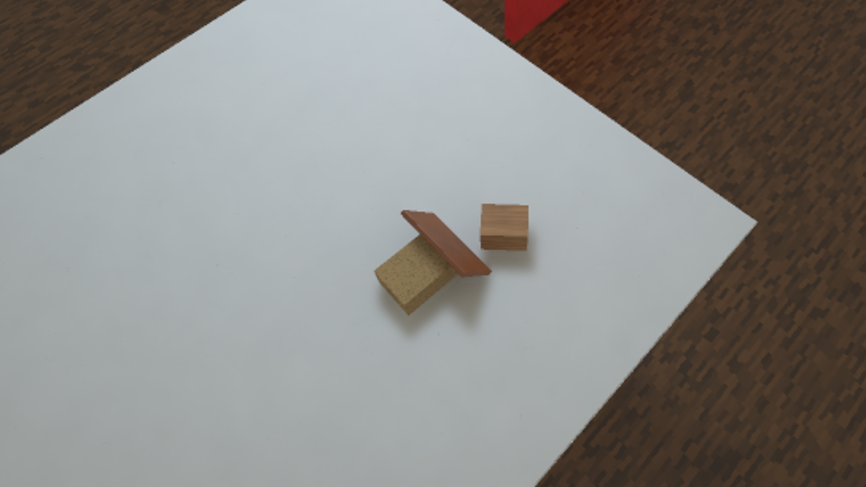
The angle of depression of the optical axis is 64 degrees.
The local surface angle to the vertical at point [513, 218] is 90 degrees.
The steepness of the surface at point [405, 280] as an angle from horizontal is 0 degrees.
